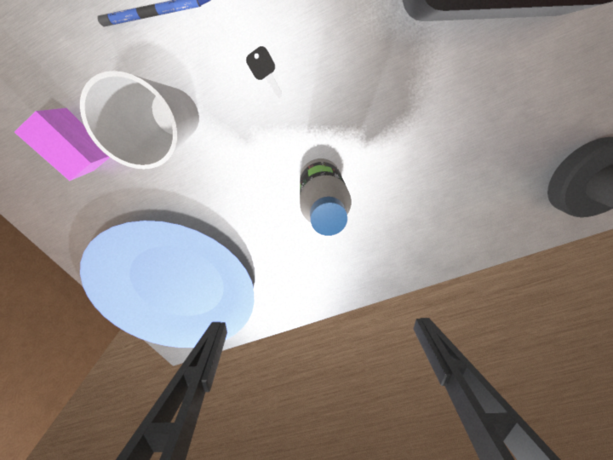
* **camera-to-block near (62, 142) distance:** 24 cm
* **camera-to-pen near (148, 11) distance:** 21 cm
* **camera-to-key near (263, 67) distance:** 24 cm
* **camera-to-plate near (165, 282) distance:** 36 cm
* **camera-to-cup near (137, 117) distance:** 23 cm
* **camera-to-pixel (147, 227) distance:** 30 cm
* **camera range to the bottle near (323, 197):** 21 cm
